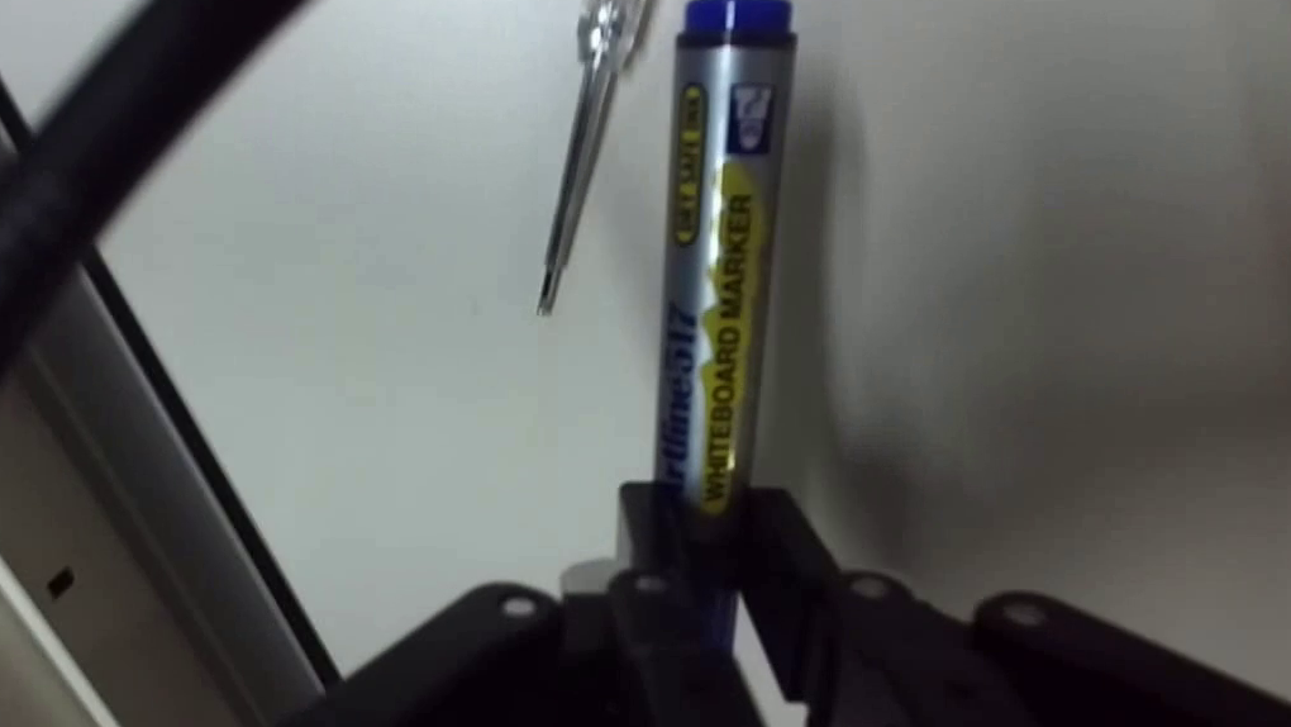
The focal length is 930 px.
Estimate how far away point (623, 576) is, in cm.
13.0
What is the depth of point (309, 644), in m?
0.484
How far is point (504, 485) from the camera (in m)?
0.292
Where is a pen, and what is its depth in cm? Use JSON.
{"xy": [576, 171], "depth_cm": 23.6}
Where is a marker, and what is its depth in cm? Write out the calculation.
Position in the image: (728, 260)
Edge pixels: (665, 249), (771, 258)
Span in pixels = sqrt((771 - 665)**2 + (258 - 249)**2) = 106 px
Real span ~ 1.7 cm
Distance from the camera = focal length * real span / span in pixels = 930 * 1.7 / 106 = 14.9 cm
